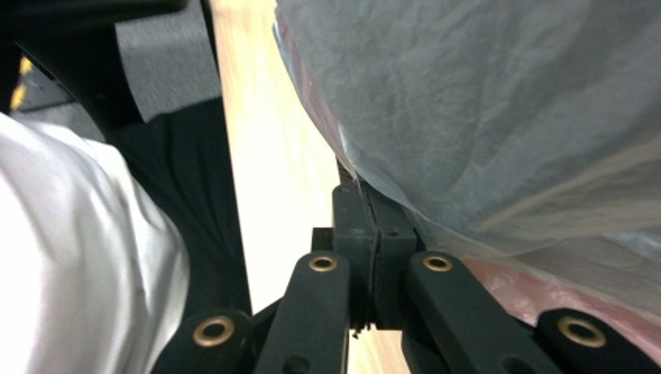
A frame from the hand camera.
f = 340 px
Prompt: What's the distance from my viewpoint to the spot at column 183, row 312 (centimeters)?
Response: 31.2 cm

Prompt: ok so the spot at column 190, row 201 and the spot at column 55, row 173, which one is further away from the camera in this shot
Response: the spot at column 190, row 201

Prompt: What's the depth of the spot at column 70, row 293 in this frame (centimeters)?
Response: 21.2 cm

